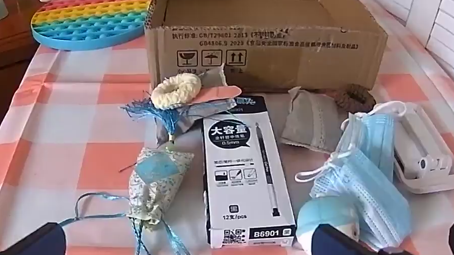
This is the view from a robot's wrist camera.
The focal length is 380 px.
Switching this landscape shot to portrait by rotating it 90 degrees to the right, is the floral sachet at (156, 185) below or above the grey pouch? above
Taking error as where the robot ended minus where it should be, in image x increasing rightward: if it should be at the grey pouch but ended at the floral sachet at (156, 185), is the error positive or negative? negative
